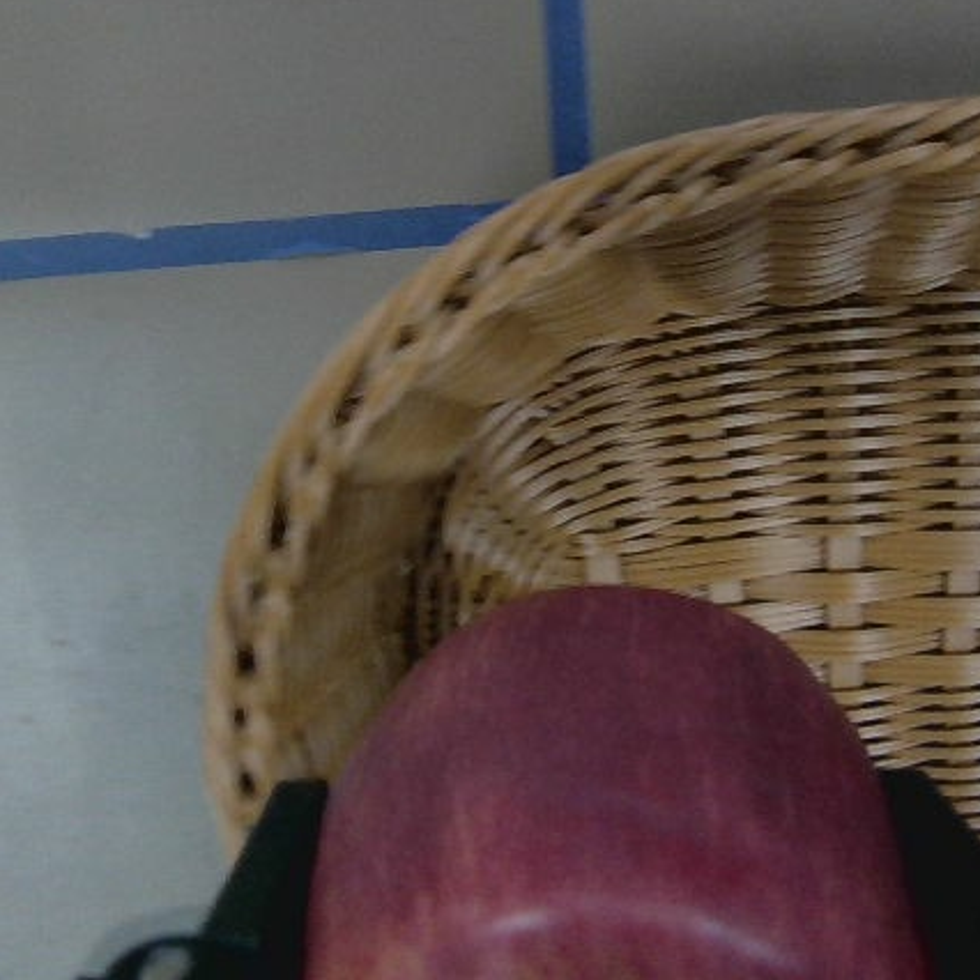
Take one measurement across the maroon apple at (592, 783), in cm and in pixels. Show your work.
Physical size ≈ 6.9 cm
Edge pixels: (337, 783), (877, 783)
Apparent size = 877 − 337 = 540 px
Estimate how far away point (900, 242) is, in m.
0.246
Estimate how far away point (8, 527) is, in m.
0.281
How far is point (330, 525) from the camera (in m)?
0.226
